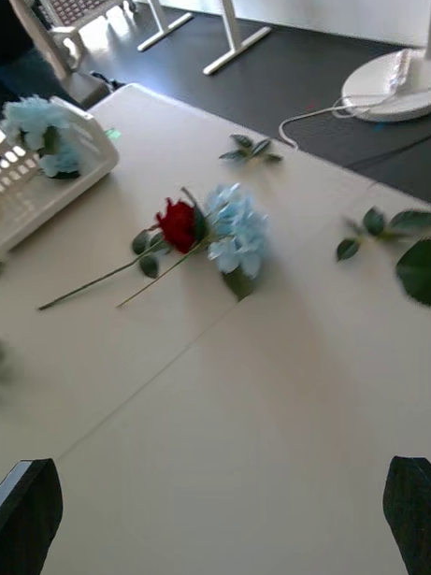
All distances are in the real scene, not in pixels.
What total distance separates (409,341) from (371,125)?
168.7 cm

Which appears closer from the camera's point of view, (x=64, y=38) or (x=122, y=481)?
(x=122, y=481)

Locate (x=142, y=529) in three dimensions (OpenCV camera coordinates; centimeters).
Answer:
(-8.3, 27.6, 41.4)

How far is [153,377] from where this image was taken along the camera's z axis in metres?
0.52

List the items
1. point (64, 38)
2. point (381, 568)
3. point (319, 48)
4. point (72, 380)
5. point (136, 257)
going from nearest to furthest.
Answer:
point (381, 568)
point (72, 380)
point (136, 257)
point (64, 38)
point (319, 48)

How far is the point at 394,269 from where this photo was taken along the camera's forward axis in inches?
19.49

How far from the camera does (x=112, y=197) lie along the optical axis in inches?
31.27

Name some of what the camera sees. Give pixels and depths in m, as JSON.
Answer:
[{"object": "hydrangea", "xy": [236, 233], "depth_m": 0.516}]

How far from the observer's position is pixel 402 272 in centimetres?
47.8

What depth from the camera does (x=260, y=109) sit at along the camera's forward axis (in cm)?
216.4

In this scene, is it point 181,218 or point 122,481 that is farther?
point 181,218

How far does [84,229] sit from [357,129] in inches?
61.81

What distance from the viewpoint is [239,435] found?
0.44 m

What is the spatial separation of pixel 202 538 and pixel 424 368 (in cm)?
30.9

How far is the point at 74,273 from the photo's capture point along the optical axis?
0.70 m

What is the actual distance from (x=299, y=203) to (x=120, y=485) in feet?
1.62

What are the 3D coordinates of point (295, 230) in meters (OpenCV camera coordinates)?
(0.128, -0.091, 0.586)

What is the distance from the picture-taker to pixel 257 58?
2509 millimetres
